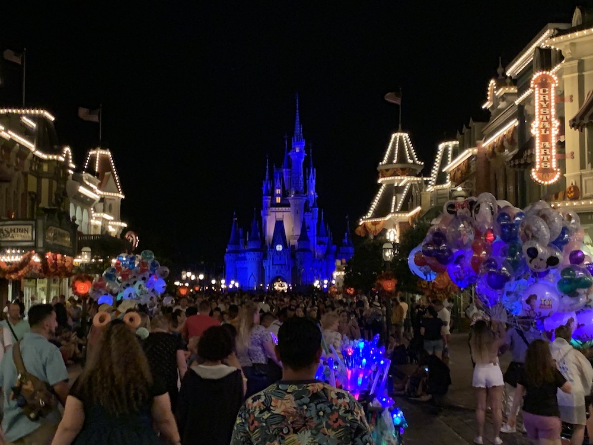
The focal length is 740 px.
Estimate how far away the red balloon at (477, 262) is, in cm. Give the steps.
Edge pixels: (482, 256), (476, 273)
Physical size ≈ 30.1 cm
Size in pixels = √((482 - 476)² + (273 - 256)²) = 18 px
Distance = focal length × physical size / size in pixels = 740 × 30.1 / 18 = 1237.4 cm
